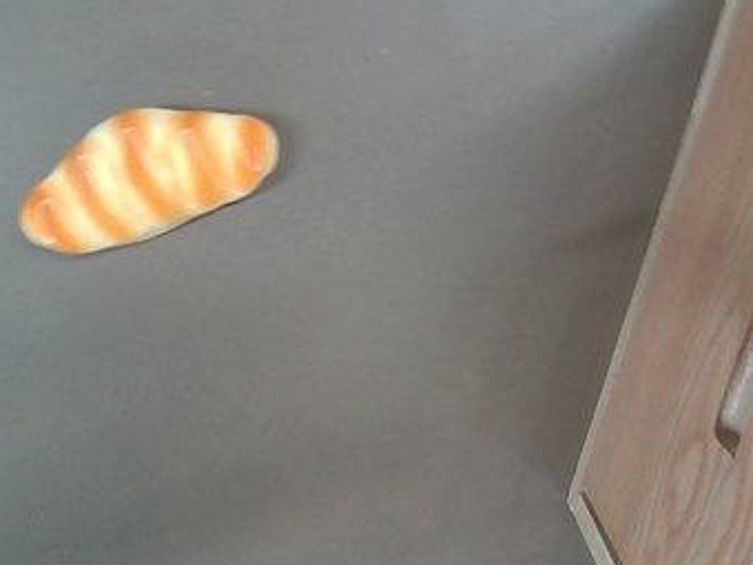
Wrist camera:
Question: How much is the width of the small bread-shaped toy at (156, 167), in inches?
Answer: 2.5 in

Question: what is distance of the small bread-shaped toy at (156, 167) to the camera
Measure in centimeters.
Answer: 43.1 cm

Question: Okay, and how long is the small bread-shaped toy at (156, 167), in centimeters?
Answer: 13.4 cm

